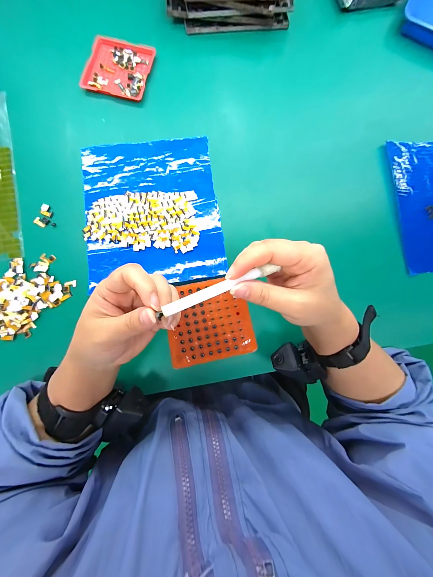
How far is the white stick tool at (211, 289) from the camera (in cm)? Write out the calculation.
Edges: (157, 314), (276, 265)
True span across the line of sight ≈ 10.0 cm
Span in pixels = √((276 − 157)² + (314 − 265)²) = 129 px
Focal length ≈ 210 px
Depth = focal length × true span ÷ span in pixels = 210 × 10.0 ÷ 129 = 16.3 cm
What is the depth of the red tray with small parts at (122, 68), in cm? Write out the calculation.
Edges: (87, 61), (148, 75)
True span across the line of sight ≈ 10.4 cm
Span in pixels = √((148 − 87)² + (75 − 61)²) = 63 px
Depth = focal length × true span ÷ span in pixels = 210 × 10.4 ÷ 63 = 34.7 cm
